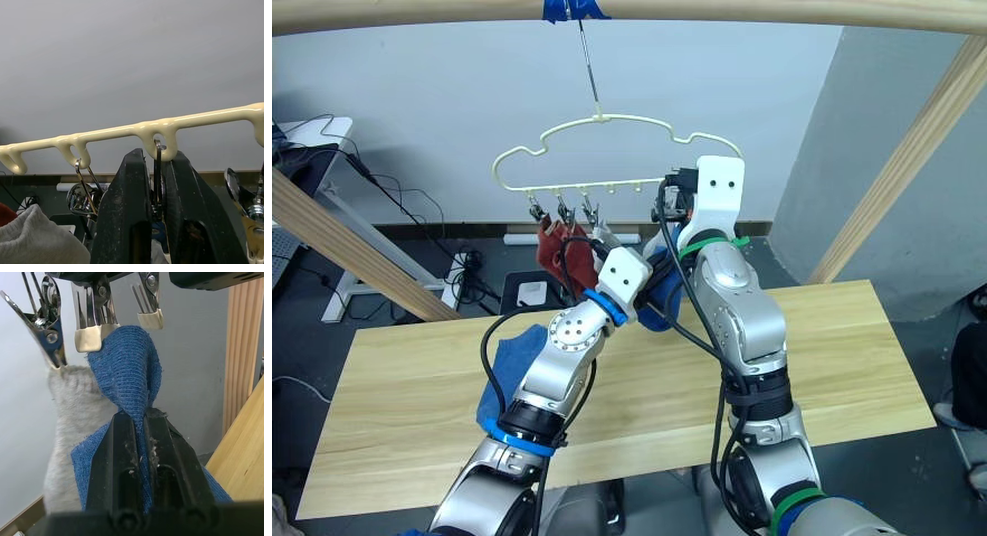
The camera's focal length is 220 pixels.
Relative to the camera, the soft blue ankle sock at (127, 366) sits at a depth of 9.4 cm.
Relative to the camera, the spot at pixel (256, 402) sits at a depth of 34.6 cm.
Relative to the camera, the spot at pixel (252, 496) sits at a depth of 22.1 cm.
